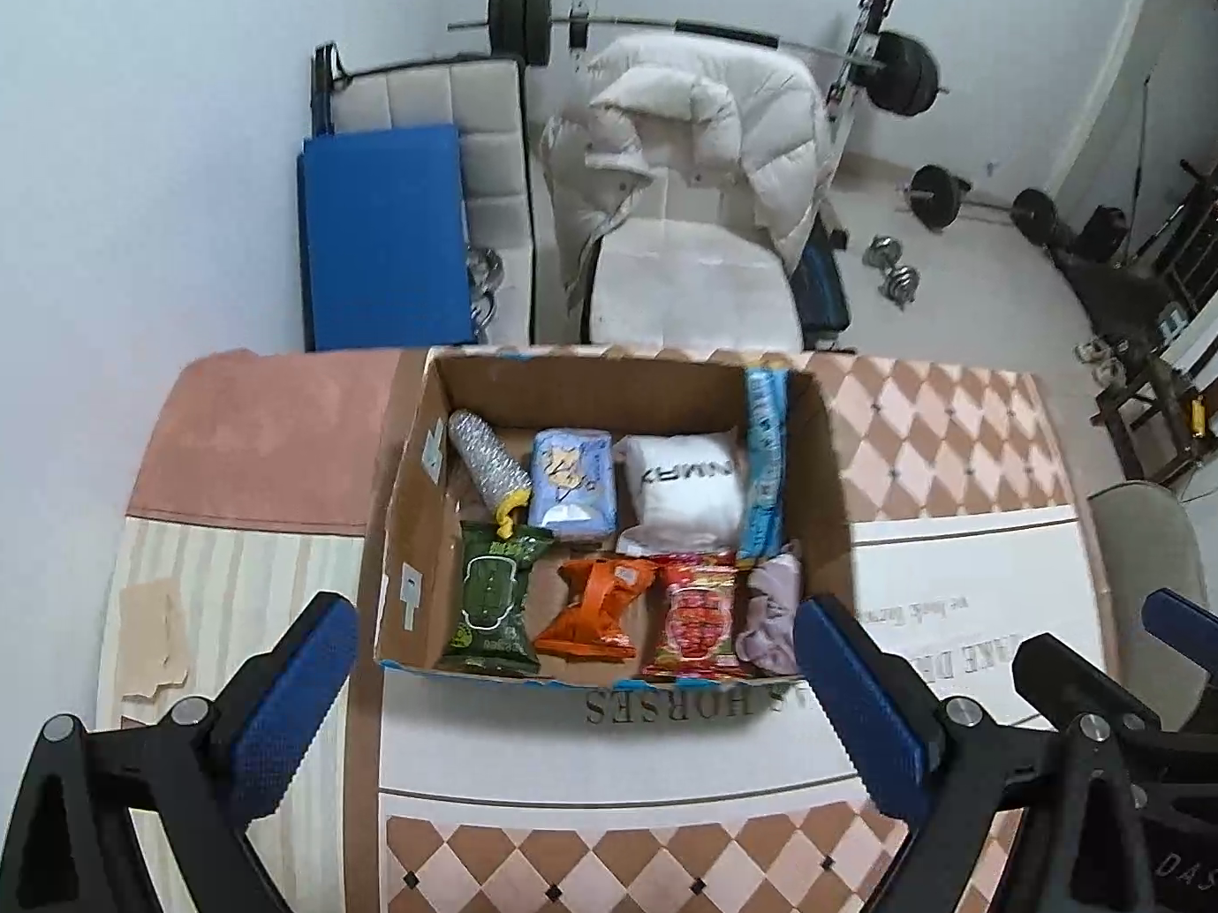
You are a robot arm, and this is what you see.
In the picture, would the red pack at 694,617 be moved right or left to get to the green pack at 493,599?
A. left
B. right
A
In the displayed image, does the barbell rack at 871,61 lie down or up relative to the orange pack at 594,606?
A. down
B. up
B
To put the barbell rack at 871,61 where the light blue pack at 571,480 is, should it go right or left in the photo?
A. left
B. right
A
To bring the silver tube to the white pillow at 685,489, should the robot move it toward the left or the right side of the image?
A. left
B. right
B
